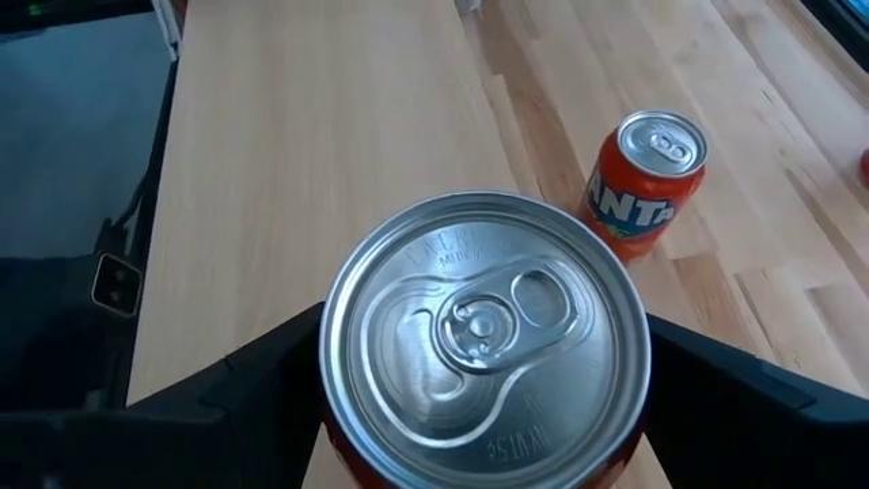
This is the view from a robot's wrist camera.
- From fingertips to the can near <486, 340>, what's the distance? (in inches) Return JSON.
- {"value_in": 1.2}
